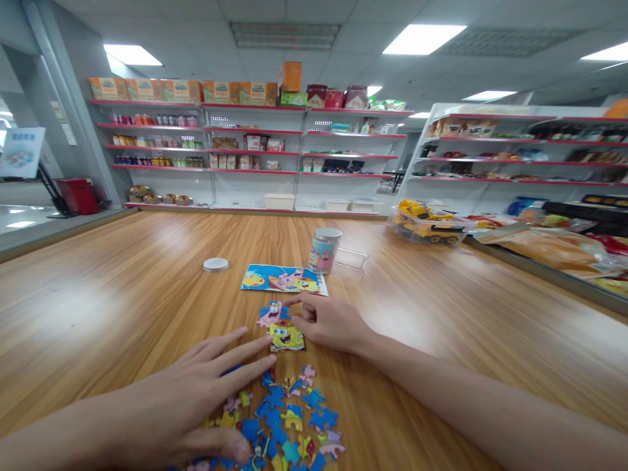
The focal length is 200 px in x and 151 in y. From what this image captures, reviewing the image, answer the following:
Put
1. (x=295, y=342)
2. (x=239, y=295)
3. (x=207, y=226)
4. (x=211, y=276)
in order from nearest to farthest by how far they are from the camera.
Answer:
(x=295, y=342) < (x=239, y=295) < (x=211, y=276) < (x=207, y=226)

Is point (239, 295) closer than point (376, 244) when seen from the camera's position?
Yes

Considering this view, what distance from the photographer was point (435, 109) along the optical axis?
245.2 cm

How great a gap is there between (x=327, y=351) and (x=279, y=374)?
0.072 metres

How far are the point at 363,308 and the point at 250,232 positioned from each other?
1.403 feet

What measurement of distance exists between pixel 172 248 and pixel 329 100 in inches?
102.38

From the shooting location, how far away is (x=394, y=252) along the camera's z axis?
0.633m

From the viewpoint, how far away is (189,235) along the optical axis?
56.0cm

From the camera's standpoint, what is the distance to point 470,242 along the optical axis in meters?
0.737

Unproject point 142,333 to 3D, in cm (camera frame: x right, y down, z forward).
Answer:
(-23.7, 18.3, 24.6)

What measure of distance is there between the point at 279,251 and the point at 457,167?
3409mm

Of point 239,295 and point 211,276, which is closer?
point 239,295

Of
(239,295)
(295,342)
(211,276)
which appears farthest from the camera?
(211,276)

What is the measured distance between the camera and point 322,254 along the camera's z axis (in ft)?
1.404

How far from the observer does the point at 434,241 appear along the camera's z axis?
0.726m

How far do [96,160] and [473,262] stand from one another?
3555 millimetres

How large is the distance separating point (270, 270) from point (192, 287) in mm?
164

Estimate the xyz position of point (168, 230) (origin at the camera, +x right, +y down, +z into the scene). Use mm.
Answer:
(-467, -23, 579)

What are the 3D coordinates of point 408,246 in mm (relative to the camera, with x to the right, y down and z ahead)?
(278, 44, 694)

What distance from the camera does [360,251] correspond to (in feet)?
2.009

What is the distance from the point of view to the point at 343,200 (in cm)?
306.5

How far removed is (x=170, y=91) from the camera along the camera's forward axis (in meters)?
1.806
